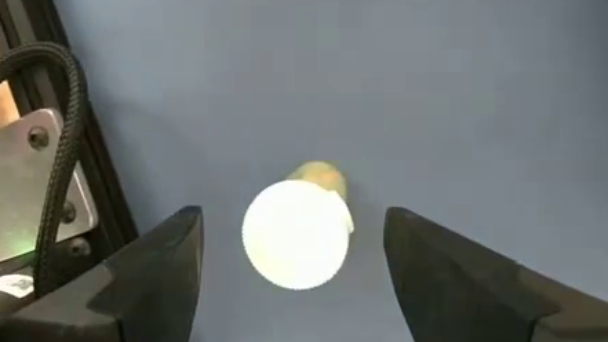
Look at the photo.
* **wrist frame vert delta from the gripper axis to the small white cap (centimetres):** down 0.4
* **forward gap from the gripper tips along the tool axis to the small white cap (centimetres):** 0.7
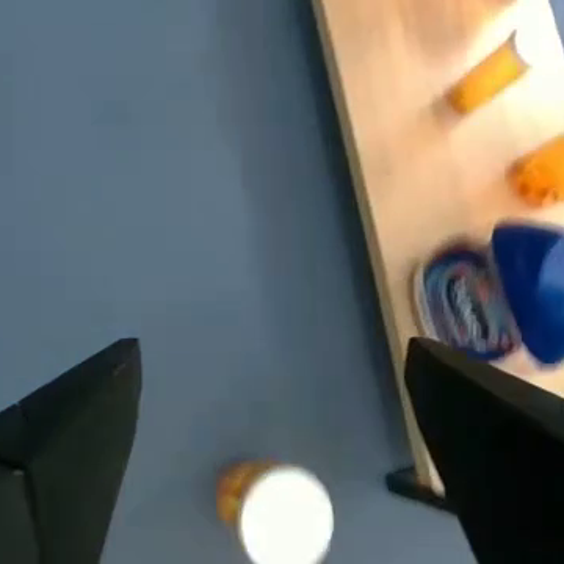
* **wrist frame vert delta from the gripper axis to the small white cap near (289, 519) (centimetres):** down 13.1
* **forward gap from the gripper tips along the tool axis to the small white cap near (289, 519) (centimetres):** 8.6
